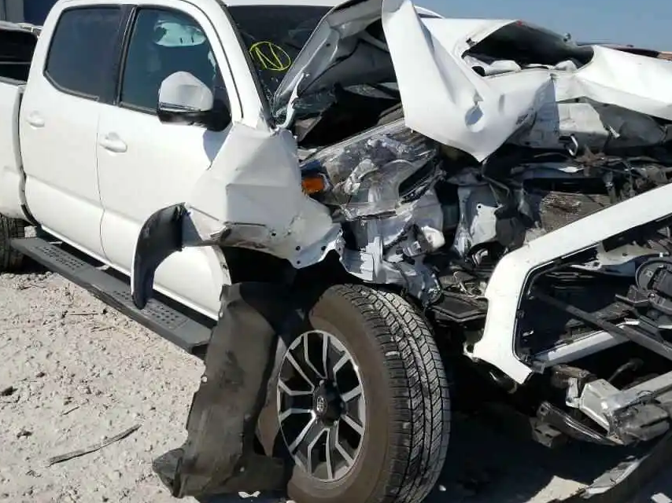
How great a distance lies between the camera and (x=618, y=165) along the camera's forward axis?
3.35 m

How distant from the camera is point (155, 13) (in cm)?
433

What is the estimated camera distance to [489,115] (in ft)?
9.97

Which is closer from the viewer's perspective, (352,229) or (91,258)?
(352,229)

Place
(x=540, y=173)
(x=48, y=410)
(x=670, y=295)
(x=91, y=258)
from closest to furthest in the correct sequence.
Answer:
(x=670, y=295), (x=540, y=173), (x=48, y=410), (x=91, y=258)

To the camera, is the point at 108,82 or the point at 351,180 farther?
the point at 108,82

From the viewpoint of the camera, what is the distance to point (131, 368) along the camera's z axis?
15.5 feet

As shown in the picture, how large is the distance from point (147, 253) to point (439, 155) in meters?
1.18

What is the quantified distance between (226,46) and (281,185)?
109cm

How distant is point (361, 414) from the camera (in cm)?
305

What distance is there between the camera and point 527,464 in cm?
375

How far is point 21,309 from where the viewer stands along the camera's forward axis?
221 inches

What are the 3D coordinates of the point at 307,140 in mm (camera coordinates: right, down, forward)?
(-123, -481, 3595)

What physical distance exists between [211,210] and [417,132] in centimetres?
85

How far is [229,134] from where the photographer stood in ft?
9.59

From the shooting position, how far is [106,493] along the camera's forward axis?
11.4 feet

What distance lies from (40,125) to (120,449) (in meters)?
2.18

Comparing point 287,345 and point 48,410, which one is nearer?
point 287,345

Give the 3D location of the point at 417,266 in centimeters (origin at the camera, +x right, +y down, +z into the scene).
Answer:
(32, 6, 322)

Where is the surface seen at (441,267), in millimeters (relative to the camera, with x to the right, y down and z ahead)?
(423, 65, 3309)

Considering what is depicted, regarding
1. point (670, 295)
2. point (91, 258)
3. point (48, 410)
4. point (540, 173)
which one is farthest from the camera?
point (91, 258)

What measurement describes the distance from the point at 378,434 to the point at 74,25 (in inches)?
135

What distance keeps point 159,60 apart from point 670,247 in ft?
8.64
